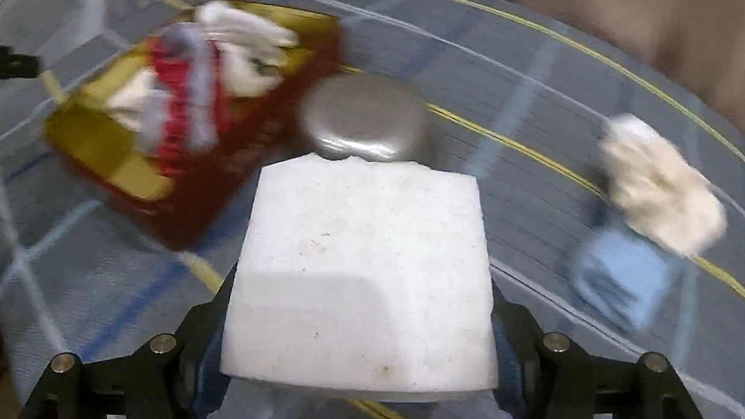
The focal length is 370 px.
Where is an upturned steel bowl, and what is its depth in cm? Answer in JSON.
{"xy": [364, 121], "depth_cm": 23.7}
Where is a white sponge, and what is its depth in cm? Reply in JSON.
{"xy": [361, 277], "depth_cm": 9.4}
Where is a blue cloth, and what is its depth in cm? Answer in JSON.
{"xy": [620, 283], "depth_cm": 17.1}
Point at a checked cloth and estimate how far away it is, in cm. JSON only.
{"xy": [626, 407], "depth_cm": 5.4}
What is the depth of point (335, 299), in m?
0.090
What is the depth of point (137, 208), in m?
0.179
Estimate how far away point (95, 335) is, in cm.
16.6
